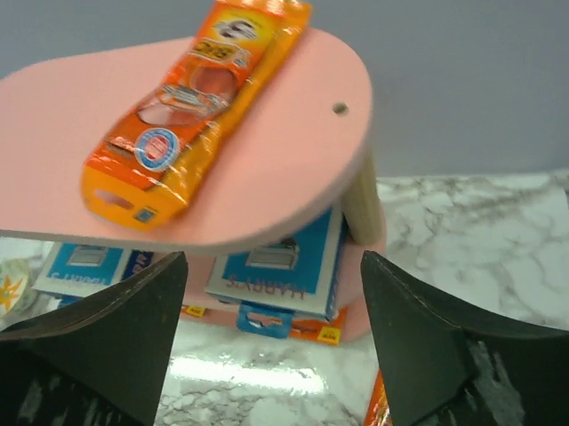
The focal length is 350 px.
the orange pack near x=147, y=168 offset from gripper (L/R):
left: 6.8 cm
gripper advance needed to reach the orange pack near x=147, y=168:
5.9 cm
